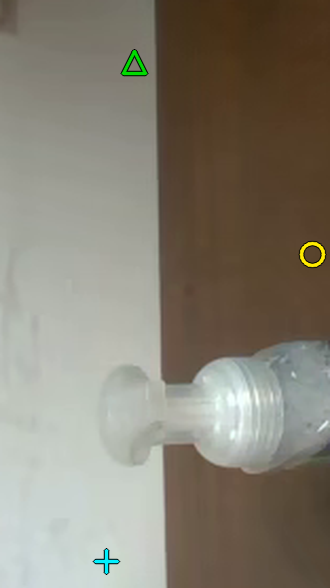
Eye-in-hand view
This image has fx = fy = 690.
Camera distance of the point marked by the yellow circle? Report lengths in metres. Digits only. 0.426
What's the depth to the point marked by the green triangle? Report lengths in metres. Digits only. 0.680
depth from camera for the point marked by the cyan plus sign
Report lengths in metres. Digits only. 0.585
